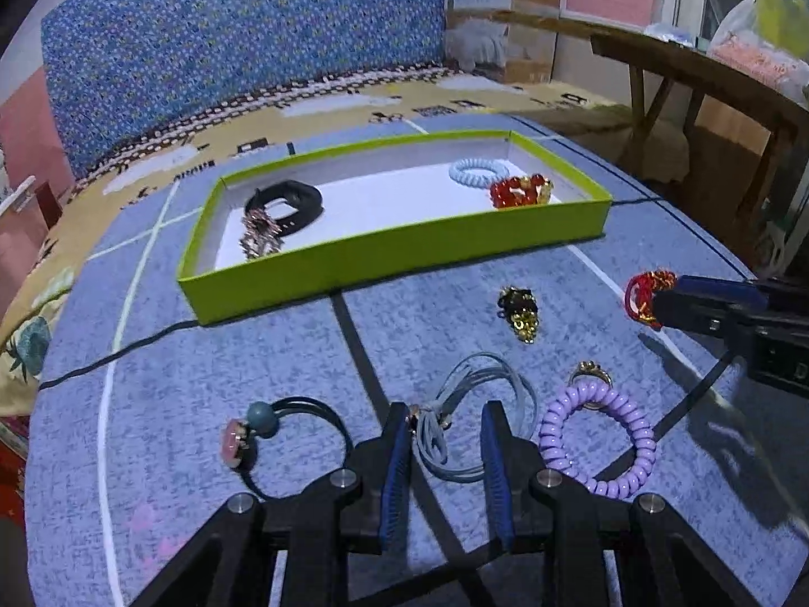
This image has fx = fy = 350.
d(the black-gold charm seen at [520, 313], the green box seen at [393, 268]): 0.07 m
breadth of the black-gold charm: 0.02 m
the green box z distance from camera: 0.19 m
